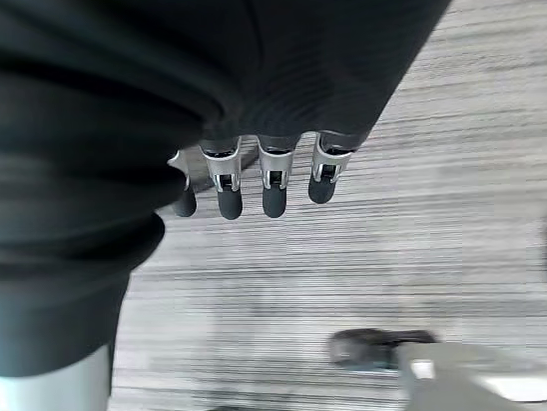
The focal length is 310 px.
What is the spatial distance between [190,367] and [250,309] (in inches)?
9.13

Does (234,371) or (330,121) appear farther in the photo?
(234,371)

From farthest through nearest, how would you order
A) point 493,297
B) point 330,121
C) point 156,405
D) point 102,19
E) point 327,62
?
point 156,405 > point 493,297 > point 330,121 > point 327,62 > point 102,19

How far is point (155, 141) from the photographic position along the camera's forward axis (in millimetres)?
65

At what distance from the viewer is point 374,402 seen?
67.7 cm

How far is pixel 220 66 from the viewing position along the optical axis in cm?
6.7

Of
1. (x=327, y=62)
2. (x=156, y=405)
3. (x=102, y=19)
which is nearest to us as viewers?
(x=102, y=19)

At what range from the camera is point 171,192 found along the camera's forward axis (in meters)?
0.08

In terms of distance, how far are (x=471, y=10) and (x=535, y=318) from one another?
60.6 cm

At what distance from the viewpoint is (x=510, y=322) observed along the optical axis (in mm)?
598

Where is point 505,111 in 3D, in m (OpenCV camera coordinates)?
(0.442, -0.178, 0.636)

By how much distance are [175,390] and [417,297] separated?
2.107ft

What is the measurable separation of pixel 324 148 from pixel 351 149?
0.01 meters

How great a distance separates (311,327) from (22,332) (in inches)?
28.29

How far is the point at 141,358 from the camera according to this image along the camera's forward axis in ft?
2.69

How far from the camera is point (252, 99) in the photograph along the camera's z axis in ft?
0.28

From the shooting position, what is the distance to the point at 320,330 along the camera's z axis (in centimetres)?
70.2

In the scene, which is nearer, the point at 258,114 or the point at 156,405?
the point at 258,114

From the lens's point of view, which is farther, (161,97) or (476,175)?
(476,175)

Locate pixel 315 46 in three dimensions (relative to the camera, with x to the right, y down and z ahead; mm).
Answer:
(9, -34, 70)

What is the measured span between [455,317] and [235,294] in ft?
1.52

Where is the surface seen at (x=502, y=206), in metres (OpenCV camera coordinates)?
(0.427, 0.003, 0.617)

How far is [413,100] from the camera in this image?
2.225 feet
